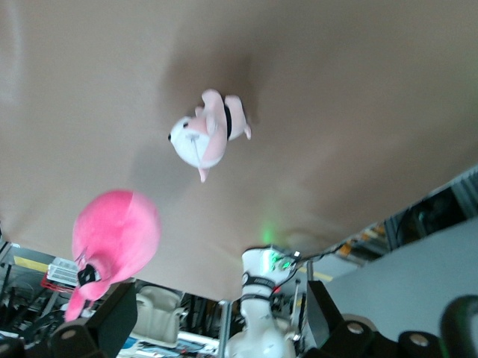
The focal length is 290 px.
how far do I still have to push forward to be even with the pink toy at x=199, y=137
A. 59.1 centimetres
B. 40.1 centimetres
B
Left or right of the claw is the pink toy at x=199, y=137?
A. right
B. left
B
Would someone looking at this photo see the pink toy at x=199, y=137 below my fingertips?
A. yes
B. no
B
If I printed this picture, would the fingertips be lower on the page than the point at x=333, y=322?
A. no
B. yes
A
